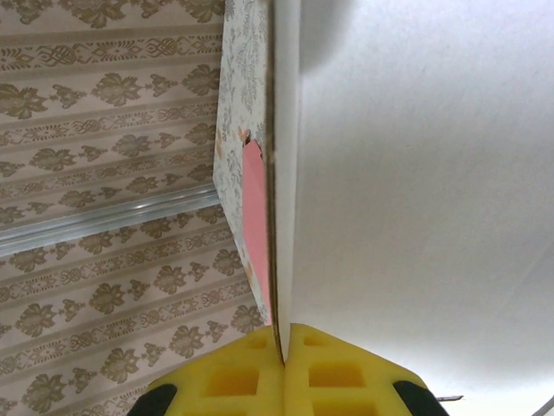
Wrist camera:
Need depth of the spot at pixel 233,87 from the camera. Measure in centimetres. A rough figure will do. The estimated depth of the spot at pixel 233,87 from the camera is 51 cm.
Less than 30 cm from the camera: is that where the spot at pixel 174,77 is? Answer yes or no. no
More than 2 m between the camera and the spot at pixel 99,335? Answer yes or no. no
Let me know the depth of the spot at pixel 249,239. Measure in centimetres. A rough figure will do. In this image, the depth of the spot at pixel 249,239 is roughly 57 cm.
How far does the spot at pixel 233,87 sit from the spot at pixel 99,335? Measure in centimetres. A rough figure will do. distance from the spot at pixel 99,335 to the spot at pixel 233,87 is roughly 57 cm
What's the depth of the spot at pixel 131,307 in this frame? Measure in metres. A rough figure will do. The z-distance from the camera to the spot at pixel 131,307 is 0.75 m.
